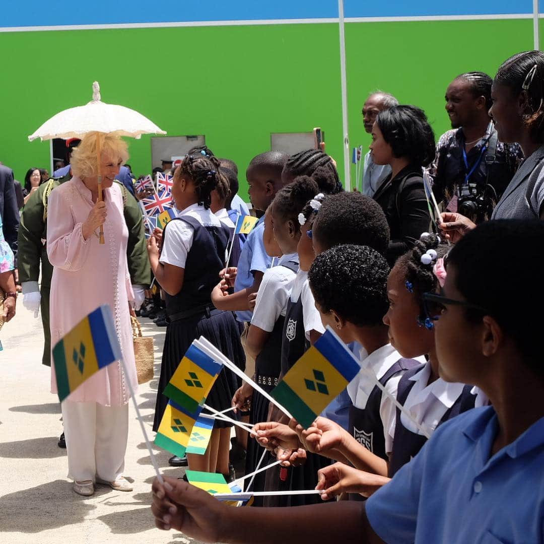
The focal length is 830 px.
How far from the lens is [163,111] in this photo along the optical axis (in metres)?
18.0

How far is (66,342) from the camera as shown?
1952 mm

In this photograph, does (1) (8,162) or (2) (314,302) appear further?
(1) (8,162)

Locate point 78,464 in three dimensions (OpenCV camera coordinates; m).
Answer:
(-1.14, 1.13, 4.89)

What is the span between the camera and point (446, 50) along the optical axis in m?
17.8

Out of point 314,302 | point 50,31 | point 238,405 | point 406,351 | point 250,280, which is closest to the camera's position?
point 406,351

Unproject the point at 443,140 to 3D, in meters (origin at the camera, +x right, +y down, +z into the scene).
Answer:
(0.90, -0.70, 4.39)

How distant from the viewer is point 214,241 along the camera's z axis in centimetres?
488

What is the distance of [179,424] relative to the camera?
229 centimetres

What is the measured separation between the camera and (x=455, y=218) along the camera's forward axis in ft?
9.95

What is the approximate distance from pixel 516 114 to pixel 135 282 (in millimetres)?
3164

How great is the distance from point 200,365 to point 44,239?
11.5 feet

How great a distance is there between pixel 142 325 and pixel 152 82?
843cm

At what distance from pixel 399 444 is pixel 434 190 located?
2467mm

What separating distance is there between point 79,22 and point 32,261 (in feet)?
46.1

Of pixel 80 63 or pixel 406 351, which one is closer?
pixel 406 351

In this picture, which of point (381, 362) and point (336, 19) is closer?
point (381, 362)

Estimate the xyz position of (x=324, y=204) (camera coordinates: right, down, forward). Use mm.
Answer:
(201, -259, 3168)

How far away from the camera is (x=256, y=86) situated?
59.5 ft

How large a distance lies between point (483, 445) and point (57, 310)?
12.4 feet

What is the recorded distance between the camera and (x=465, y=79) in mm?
4441

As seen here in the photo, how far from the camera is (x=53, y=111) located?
17844mm

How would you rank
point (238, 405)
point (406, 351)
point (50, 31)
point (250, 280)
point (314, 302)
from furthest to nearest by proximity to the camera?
point (50, 31), point (250, 280), point (238, 405), point (314, 302), point (406, 351)
